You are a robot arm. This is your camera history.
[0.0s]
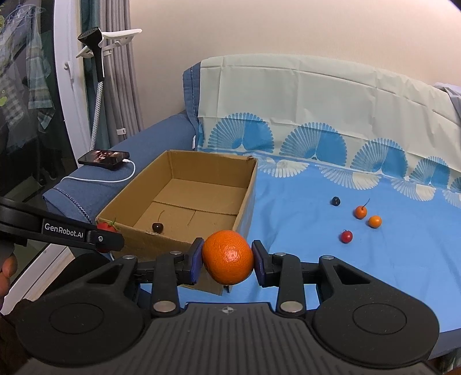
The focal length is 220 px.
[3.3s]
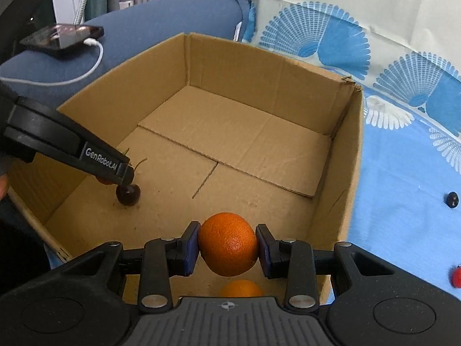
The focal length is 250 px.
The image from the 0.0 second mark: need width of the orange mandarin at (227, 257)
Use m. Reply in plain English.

To grasp the orange mandarin at (227, 257), the gripper must open about 0.028 m.

